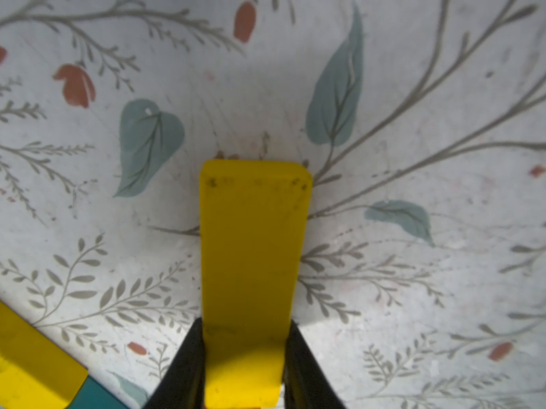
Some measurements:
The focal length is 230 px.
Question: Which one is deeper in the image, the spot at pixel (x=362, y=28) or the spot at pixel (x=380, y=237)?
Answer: the spot at pixel (x=380, y=237)

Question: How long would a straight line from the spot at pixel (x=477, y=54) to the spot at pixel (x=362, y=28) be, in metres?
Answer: approximately 0.031 meters

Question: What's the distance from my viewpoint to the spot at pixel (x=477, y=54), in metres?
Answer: approximately 0.066 meters

